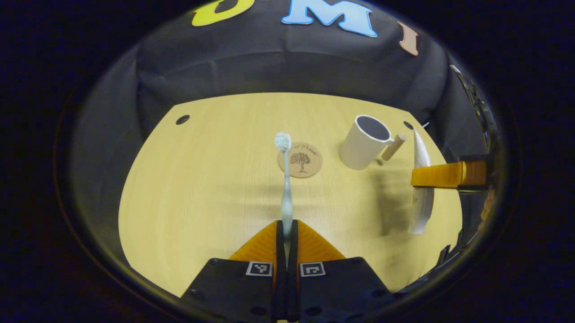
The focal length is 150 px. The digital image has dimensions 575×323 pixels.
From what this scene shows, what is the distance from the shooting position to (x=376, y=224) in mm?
224

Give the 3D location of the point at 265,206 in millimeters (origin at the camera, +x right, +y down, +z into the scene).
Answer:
(-38, 79, 240)

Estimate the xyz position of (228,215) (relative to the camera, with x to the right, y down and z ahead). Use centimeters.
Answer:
(-10.3, 9.7, 22.5)

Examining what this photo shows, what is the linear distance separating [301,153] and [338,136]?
133mm

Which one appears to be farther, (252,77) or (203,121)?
(252,77)

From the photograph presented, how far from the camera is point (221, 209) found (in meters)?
0.230

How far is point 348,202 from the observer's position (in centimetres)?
25.2

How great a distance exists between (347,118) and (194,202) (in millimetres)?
503

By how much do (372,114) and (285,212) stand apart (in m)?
0.551

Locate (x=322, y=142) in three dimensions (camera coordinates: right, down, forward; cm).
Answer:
(8.8, -6.7, 34.7)

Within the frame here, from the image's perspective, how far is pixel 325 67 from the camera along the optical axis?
0.473 meters

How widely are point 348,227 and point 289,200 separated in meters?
0.166

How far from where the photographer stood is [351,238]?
0.685ft

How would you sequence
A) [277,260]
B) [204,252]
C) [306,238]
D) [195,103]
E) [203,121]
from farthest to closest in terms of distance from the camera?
[195,103], [203,121], [204,252], [306,238], [277,260]

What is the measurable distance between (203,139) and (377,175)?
0.456 m

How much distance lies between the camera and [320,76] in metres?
0.516

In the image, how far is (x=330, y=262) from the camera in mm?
63

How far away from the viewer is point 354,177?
0.287m

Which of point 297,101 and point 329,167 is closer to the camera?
point 329,167

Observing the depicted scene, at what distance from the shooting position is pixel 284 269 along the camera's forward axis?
6.1 centimetres

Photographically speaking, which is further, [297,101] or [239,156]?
[297,101]

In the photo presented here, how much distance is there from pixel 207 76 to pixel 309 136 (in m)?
0.598

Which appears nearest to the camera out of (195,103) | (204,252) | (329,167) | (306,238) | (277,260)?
(277,260)
